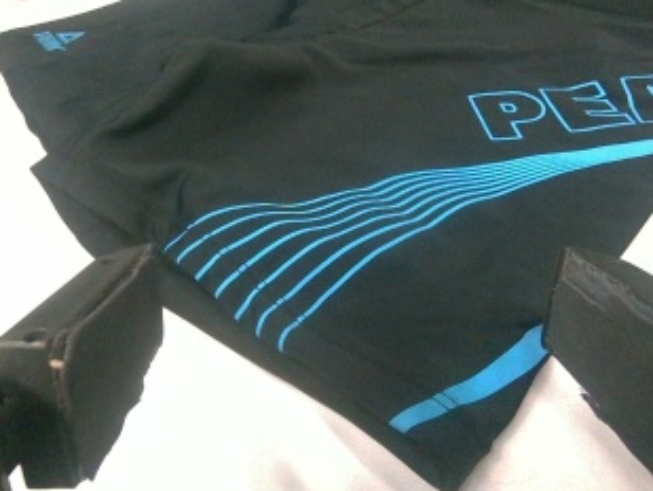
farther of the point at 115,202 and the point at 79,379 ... The point at 115,202
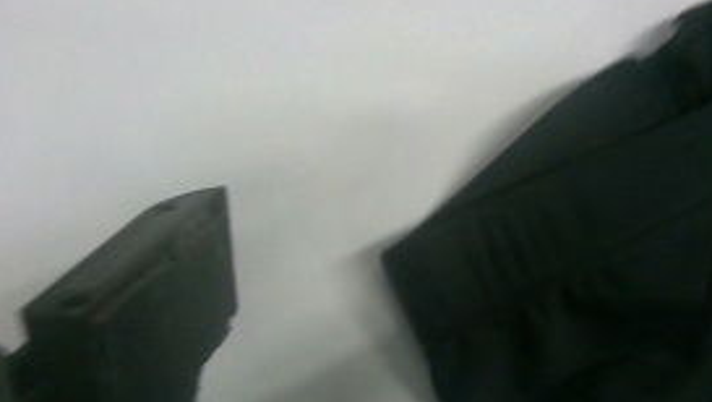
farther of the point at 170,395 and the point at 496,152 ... The point at 496,152
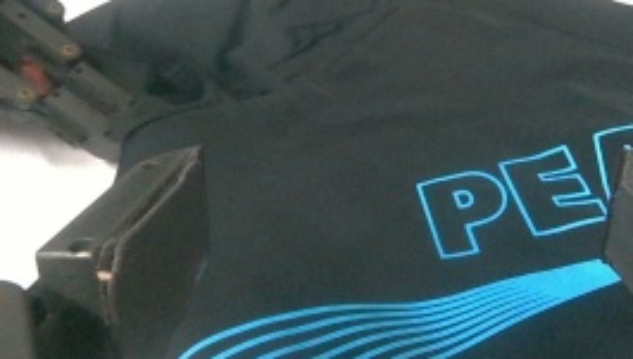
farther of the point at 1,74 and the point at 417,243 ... The point at 1,74
